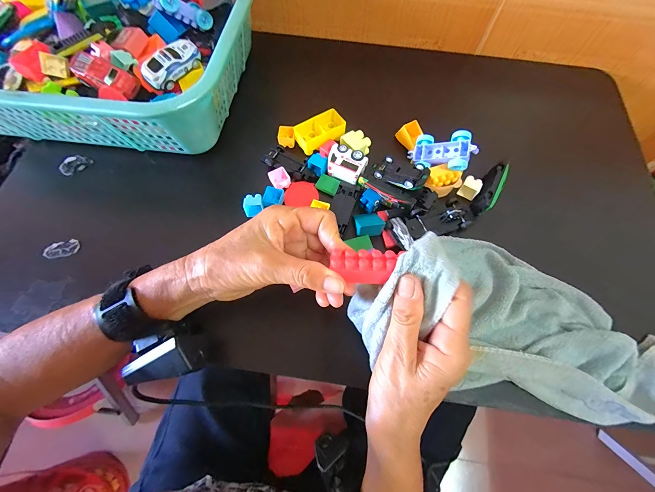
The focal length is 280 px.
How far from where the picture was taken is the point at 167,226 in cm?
37.0

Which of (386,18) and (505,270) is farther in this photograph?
(386,18)

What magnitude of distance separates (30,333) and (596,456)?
4.472 ft

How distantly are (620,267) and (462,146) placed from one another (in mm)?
259

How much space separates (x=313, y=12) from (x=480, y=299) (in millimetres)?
466

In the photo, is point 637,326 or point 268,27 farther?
point 268,27

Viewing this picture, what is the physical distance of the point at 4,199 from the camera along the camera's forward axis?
12.82 inches

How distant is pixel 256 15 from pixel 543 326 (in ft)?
1.840

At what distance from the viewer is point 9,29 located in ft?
1.051

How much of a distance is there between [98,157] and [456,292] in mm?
438

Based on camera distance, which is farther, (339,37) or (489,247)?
(339,37)

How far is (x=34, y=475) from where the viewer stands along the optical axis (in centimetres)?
63.7

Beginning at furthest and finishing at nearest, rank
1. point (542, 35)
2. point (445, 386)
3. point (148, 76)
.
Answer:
point (542, 35) > point (148, 76) > point (445, 386)

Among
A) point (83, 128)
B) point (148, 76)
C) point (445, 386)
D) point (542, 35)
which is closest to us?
point (445, 386)

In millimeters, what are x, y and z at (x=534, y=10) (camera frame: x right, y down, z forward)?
(283, -323, 388)

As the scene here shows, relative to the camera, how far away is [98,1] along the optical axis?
1.006ft

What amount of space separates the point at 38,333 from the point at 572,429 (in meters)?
1.345

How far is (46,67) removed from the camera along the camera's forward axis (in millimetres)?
302

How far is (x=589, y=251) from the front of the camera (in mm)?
395

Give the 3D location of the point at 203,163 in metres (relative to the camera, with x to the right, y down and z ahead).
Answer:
(-0.174, -0.116, 0.398)

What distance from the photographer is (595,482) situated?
85.2 centimetres

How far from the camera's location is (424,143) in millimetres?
336

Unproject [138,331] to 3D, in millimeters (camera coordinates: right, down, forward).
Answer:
(-155, 70, 232)
